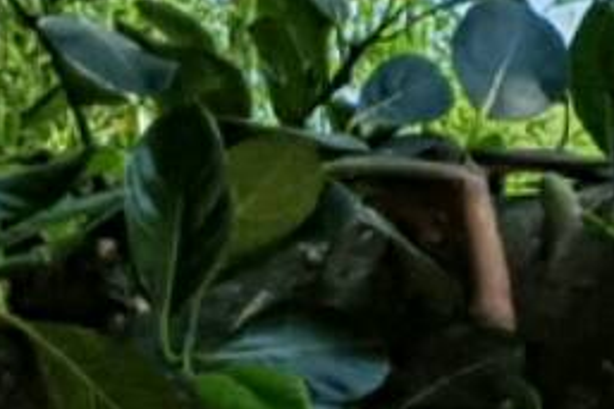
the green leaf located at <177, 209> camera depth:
2.24 metres.
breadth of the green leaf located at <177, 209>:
0.06 metres.
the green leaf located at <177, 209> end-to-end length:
0.12 metres.
